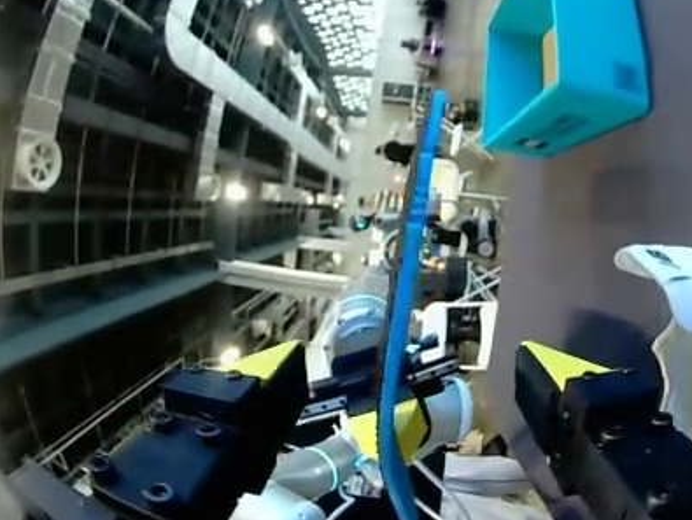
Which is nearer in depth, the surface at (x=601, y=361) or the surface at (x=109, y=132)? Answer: The surface at (x=601, y=361).
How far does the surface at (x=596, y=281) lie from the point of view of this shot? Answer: 45 centimetres.
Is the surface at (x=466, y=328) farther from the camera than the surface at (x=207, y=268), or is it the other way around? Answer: The surface at (x=207, y=268).
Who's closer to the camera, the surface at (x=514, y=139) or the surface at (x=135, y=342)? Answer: The surface at (x=514, y=139).
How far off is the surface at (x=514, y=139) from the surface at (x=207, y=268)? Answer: 646 centimetres.
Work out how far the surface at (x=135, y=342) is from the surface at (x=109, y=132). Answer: 292 centimetres.
